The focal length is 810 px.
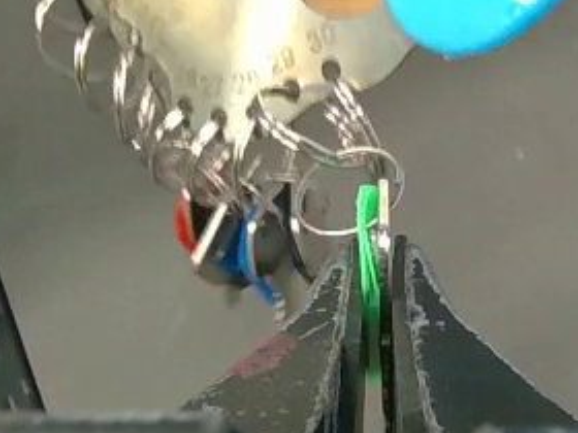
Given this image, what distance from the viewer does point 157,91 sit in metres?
0.175

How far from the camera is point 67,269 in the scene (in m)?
0.470

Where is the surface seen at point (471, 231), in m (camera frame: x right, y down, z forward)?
(0.100, 0.008, 0.434)

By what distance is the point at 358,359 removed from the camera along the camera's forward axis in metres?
0.094

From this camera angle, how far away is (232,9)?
16.1cm

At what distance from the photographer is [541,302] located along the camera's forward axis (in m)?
0.399

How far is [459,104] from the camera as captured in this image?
0.495 m

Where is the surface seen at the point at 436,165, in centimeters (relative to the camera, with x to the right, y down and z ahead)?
(8.7, -3.0, 46.7)

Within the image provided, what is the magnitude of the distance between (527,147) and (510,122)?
0.073 feet

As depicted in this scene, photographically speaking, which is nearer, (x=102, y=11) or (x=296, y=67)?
(x=296, y=67)

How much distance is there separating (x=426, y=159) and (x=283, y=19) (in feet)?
1.078

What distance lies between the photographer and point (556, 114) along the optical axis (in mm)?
475

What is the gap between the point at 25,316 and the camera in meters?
0.456

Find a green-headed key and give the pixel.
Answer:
(372,215)

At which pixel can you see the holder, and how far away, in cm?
[207,1], 16.3 cm

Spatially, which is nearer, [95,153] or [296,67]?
[296,67]

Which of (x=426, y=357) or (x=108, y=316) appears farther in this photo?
(x=108, y=316)

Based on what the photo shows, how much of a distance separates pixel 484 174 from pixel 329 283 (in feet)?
1.155
